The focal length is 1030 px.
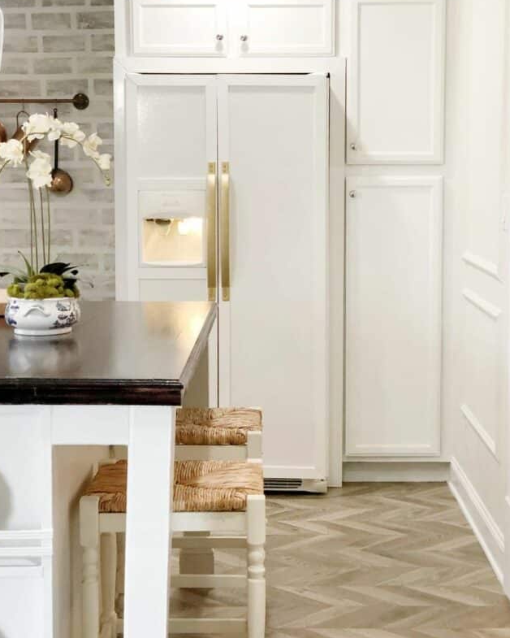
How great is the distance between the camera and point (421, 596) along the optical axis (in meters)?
3.45

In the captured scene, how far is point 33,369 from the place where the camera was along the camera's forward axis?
7.23 feet

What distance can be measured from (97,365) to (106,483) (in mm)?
409

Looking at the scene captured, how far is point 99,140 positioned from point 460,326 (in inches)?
85.5

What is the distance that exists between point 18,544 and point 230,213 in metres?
2.52

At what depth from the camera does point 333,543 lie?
3.97 m

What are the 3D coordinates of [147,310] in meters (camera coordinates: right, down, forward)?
(-0.35, -0.03, 3.31)

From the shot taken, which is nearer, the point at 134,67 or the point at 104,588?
the point at 104,588

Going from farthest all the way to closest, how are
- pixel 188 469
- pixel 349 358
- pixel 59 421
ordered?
1. pixel 349 358
2. pixel 188 469
3. pixel 59 421

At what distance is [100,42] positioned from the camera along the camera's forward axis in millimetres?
5177

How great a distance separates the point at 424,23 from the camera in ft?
14.9

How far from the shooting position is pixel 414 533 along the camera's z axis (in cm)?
410

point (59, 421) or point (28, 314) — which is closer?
point (59, 421)

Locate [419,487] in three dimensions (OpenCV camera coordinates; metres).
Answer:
(0.76, 0.77, 4.75)

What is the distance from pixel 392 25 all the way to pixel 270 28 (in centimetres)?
54

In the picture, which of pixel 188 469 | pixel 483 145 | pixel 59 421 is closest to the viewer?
pixel 59 421

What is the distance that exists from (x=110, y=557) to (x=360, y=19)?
2.70 m

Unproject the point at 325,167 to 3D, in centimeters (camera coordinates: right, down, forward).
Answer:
(31, -66, 447)

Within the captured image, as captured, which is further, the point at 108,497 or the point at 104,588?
the point at 104,588

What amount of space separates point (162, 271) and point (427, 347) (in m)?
1.25

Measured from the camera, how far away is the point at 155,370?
219cm

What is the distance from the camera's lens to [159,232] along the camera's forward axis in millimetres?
4567

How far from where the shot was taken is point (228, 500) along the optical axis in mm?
2449
